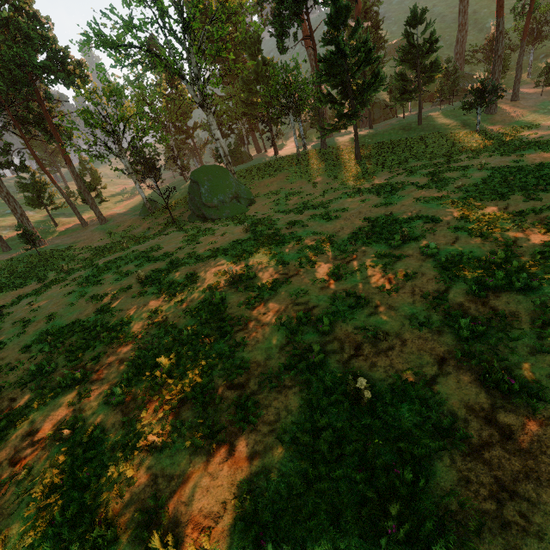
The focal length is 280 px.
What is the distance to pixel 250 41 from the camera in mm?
38031

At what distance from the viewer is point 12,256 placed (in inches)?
1169

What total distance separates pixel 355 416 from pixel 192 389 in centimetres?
462

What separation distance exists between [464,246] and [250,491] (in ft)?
40.9

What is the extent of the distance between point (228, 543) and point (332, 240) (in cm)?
1426

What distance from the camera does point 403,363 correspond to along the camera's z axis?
24.0ft

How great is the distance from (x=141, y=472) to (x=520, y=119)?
4330 cm

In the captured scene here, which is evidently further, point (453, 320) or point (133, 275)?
point (133, 275)

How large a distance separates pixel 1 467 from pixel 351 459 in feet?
29.8

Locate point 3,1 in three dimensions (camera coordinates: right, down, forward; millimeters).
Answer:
(-25685, -25847, 25969)

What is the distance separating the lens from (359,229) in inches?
678

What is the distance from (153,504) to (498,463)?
666 cm

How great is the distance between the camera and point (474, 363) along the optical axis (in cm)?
667

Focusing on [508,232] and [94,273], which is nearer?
[508,232]

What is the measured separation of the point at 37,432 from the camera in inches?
318

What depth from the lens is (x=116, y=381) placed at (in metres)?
9.27

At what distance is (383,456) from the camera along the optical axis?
5414 millimetres

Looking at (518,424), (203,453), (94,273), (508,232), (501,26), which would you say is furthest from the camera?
(501,26)

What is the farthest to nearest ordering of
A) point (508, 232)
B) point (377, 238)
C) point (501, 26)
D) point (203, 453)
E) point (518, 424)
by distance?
point (501, 26)
point (377, 238)
point (508, 232)
point (203, 453)
point (518, 424)

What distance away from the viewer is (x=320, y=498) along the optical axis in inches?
203

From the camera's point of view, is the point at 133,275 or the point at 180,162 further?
the point at 180,162

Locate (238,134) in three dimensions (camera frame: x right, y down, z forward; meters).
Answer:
(-6.62, -25.47, 49.84)

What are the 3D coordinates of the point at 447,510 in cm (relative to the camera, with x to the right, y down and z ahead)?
(279, 382, 446)
